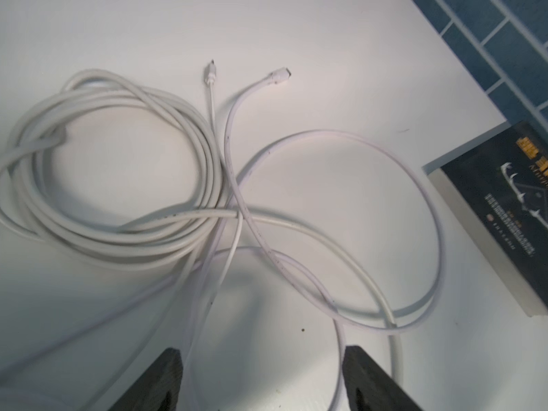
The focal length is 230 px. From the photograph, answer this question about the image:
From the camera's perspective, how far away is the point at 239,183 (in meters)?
0.167

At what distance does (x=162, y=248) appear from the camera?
13.1 centimetres

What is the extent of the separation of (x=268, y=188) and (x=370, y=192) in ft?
0.307

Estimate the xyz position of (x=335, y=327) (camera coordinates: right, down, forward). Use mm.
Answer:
(40, 75, 149)

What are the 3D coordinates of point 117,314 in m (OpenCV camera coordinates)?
(-0.083, 0.054, 0.114)

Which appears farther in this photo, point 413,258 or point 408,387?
point 413,258

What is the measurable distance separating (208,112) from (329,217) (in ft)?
0.407

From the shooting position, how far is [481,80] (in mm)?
390

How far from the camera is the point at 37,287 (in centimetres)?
10.9

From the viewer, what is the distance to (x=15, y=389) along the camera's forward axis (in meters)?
0.093

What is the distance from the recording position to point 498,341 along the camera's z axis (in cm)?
18.5

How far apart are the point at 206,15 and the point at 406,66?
0.242 m

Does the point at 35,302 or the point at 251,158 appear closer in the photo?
the point at 35,302

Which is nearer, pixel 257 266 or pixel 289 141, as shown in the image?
pixel 257 266

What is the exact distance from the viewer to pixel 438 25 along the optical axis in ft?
1.351

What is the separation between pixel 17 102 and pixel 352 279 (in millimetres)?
248

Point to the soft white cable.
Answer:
[328, 132]

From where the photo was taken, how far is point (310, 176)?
0.631 ft
